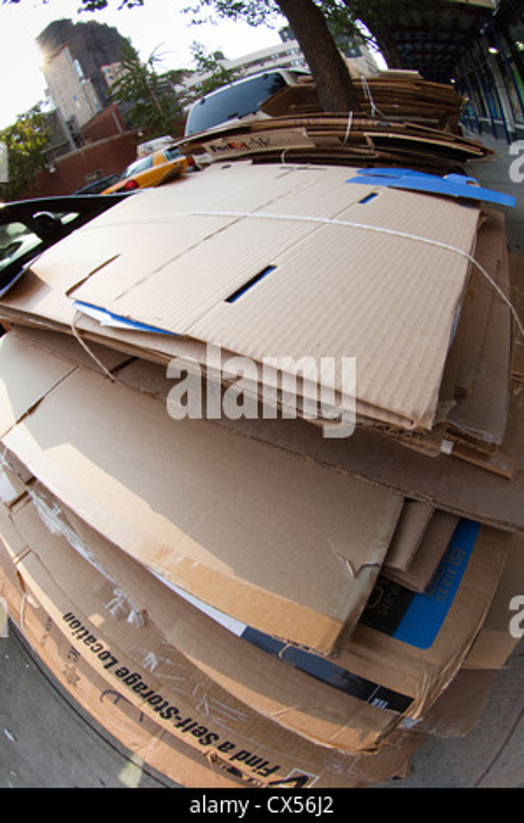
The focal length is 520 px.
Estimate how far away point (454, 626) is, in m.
0.948
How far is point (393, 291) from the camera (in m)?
0.939
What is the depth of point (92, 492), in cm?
109.1
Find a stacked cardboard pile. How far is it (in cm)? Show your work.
Position in the image: (354, 135)
Endpoints: (179, 142), (484, 146)
Apparent size = √((484 - 179)² + (146 - 142)²) = 305 px
Real size ≈ 125.0 cm
Distance from the camera = focal length · real size / apparent size = 520 · 125.0 / 305 = 213.1 cm
